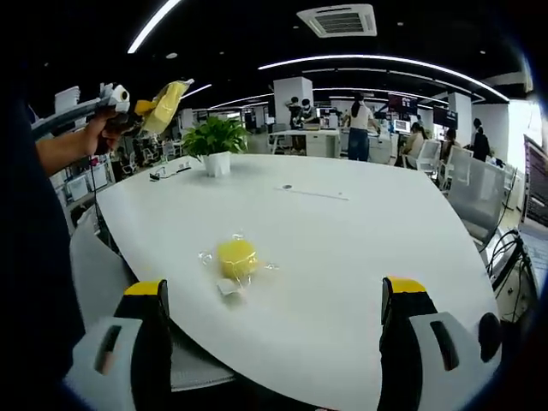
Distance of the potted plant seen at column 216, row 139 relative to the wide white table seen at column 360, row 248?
about 31.8 inches
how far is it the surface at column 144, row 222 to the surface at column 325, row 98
about 277.2 inches
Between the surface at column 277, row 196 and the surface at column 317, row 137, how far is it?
about 112.9 inches
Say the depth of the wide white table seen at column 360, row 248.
about 14.4 inches
